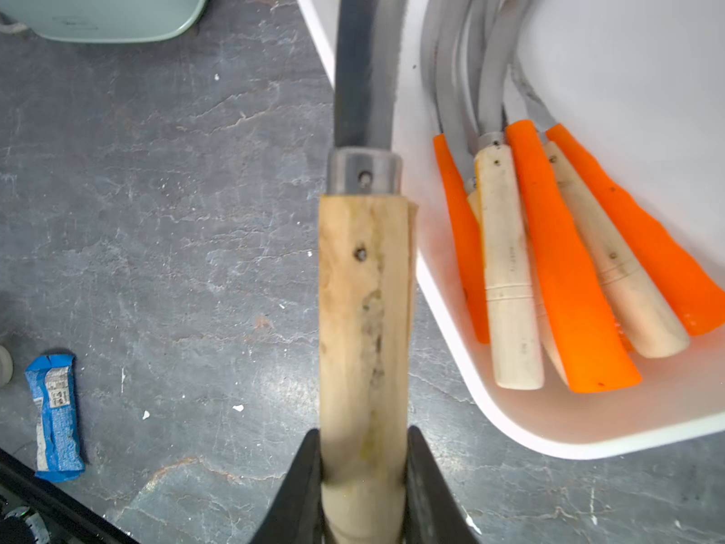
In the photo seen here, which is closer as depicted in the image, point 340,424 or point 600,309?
point 340,424

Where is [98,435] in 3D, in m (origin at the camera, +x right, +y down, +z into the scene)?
(-0.298, 0.172, 0.343)

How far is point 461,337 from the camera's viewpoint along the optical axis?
16.8cm

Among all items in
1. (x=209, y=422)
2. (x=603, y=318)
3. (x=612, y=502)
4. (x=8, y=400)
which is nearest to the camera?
(x=603, y=318)

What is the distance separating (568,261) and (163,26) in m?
0.35

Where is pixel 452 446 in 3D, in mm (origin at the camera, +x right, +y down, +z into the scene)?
(72, 130, 243)

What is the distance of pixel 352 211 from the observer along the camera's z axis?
0.06m

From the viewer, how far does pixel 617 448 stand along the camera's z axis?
15.0cm

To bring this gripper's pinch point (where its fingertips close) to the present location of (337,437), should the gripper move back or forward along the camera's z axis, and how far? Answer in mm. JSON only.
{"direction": "back", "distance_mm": 26}

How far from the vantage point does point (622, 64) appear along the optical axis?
0.647ft

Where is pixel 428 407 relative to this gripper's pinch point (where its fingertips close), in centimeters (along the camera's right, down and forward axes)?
(5.2, 5.1, 15.1)

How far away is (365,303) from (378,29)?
0.05m

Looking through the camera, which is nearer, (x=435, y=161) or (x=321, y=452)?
(x=321, y=452)

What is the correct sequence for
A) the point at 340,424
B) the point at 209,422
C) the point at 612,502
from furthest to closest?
the point at 209,422
the point at 612,502
the point at 340,424

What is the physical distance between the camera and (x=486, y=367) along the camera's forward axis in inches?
7.01

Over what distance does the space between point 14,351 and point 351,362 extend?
532mm

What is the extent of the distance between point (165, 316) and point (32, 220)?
21.5cm

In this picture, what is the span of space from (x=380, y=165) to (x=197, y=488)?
0.38m

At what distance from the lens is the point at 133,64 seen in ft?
1.00

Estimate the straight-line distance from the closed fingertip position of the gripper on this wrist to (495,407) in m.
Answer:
0.10

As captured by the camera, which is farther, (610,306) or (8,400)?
(8,400)

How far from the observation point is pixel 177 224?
30.1cm

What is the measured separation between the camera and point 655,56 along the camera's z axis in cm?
19.2

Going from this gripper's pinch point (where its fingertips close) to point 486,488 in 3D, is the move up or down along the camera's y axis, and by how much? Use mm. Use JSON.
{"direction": "down", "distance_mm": 107}

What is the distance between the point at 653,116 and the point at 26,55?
0.60 metres

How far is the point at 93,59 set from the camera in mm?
320

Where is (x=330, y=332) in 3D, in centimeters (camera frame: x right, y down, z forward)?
(-0.7, 1.2, 6.7)
